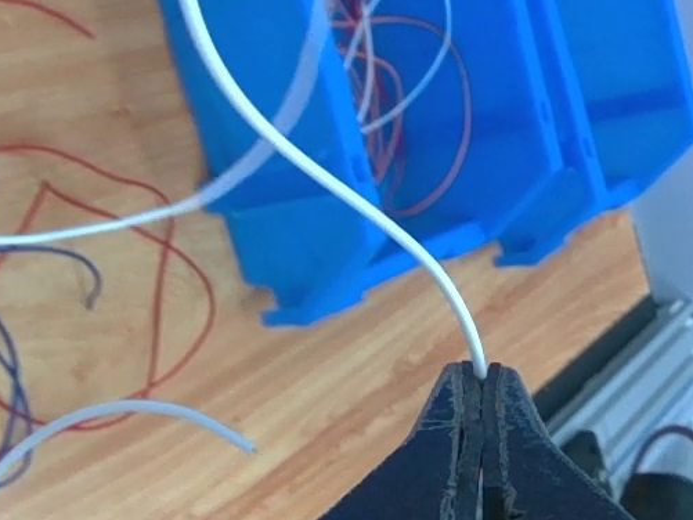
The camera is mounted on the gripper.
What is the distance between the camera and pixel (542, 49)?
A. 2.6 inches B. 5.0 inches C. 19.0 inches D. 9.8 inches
C
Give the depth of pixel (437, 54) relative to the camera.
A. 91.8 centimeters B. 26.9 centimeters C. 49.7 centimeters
C
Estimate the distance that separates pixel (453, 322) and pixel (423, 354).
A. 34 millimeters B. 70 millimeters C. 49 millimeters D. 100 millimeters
A
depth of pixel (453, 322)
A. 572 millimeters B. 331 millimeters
A
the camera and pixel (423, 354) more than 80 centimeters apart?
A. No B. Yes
A
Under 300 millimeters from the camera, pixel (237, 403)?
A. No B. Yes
A
